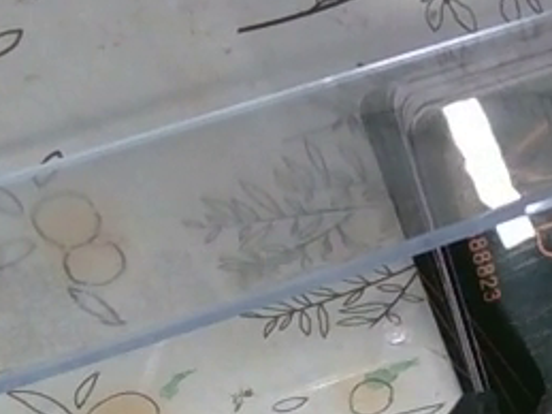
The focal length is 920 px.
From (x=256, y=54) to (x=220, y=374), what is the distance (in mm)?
57

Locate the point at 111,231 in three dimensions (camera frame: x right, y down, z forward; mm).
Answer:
(-24, 4, 155)

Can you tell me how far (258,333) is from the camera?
6.42 inches

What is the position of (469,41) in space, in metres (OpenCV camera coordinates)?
(0.030, -0.026, 0.143)

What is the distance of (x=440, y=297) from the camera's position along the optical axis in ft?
0.487

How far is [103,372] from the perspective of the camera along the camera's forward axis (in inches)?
6.49

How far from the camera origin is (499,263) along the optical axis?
5.15 inches

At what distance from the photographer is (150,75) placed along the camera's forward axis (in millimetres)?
146

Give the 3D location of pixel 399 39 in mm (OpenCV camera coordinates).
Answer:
(19, -26, 144)

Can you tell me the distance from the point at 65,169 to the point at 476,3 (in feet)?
0.219

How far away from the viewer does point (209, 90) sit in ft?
0.481

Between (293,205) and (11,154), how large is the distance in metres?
0.041

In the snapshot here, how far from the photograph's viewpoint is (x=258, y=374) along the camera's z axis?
0.166 metres

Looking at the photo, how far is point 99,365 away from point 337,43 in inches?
2.65

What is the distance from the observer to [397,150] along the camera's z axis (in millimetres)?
141

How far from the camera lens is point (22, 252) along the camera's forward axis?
156mm

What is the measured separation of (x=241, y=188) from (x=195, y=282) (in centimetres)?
1.8
